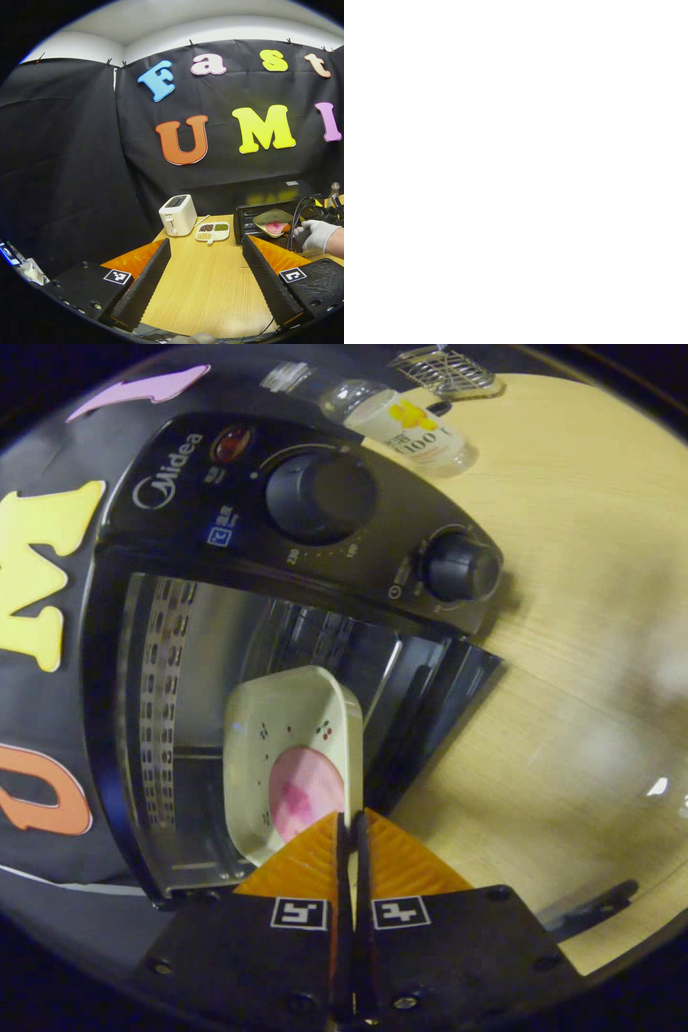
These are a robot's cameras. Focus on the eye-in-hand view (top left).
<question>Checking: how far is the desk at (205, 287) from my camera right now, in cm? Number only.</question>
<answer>30.8</answer>
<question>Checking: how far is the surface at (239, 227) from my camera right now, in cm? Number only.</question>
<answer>43.9</answer>
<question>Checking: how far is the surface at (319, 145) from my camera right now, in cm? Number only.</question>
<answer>52.8</answer>
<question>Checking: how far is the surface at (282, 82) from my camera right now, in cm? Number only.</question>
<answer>56.5</answer>
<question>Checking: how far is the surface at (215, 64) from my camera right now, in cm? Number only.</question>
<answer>68.5</answer>
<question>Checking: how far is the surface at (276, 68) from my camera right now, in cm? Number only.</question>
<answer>55.2</answer>
